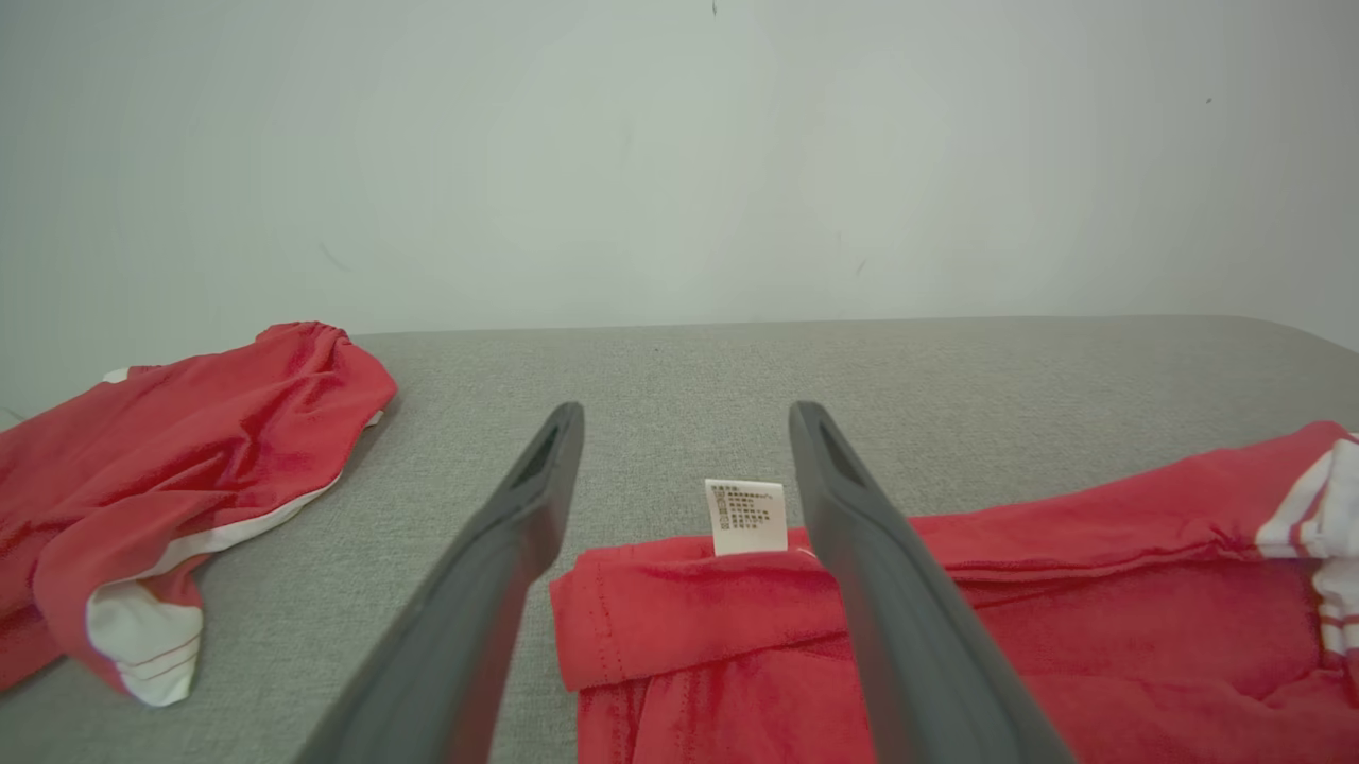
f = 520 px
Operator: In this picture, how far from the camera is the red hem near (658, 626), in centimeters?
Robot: 16.5 cm
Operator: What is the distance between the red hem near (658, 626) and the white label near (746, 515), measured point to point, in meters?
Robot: 0.045 m
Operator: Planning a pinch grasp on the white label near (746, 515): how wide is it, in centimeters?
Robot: 2.5 cm
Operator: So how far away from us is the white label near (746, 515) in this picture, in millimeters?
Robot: 174 mm
